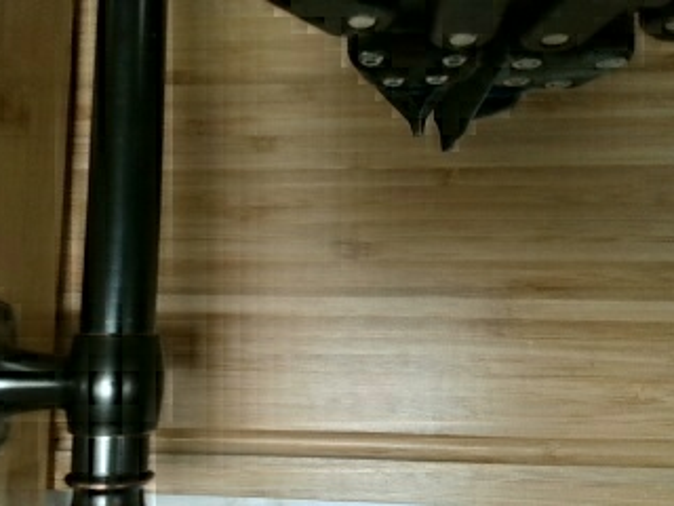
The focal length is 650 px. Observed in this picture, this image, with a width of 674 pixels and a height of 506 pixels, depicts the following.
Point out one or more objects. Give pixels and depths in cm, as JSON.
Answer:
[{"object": "cutting board", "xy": [443, 317], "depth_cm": 24.9}]

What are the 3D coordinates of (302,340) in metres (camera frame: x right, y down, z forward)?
(-0.014, 0.034, 0.253)

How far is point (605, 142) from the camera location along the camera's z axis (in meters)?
0.25

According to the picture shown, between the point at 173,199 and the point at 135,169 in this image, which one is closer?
the point at 135,169

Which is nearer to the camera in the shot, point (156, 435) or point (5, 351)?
point (5, 351)

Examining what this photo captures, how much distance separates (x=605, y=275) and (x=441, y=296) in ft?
0.20

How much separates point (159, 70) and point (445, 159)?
11.4 centimetres

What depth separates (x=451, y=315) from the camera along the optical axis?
249 mm

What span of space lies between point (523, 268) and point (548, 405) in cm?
5.1

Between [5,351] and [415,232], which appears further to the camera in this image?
[415,232]

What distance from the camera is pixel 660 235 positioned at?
0.804 feet

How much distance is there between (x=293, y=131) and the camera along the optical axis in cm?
26.4

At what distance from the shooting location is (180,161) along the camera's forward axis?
266 millimetres

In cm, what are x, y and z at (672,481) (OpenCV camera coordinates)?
(11.8, 8.0, 23.4)

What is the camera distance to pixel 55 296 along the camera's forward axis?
254 millimetres

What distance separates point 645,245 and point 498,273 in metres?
0.05

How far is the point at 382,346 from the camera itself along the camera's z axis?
25.0 centimetres

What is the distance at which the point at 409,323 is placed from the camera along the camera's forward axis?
250 mm
